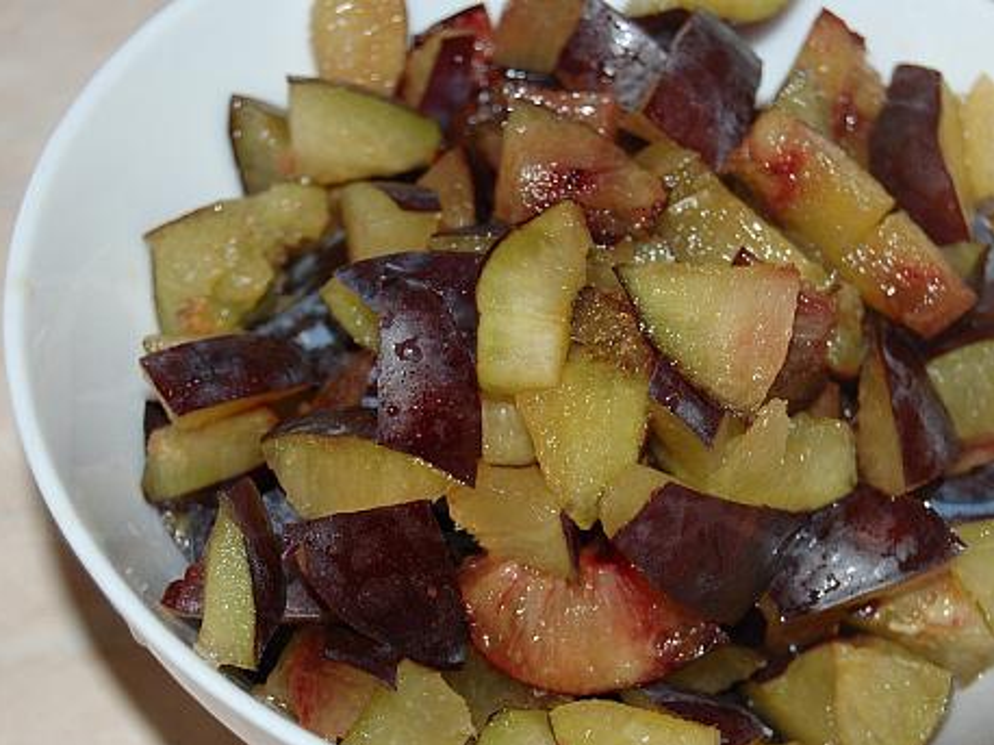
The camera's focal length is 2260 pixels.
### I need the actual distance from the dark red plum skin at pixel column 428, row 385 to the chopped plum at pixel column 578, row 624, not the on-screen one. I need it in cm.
About 4.0 cm

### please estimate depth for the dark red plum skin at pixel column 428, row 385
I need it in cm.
About 31.9 cm

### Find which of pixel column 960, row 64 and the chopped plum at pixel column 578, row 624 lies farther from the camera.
Pixel column 960, row 64

